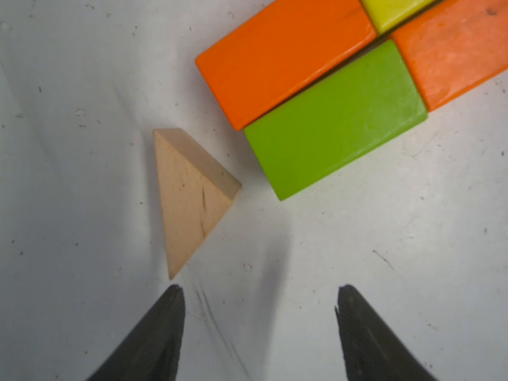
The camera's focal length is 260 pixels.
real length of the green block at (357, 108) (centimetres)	6
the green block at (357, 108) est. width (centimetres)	3
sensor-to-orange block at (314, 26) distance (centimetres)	9
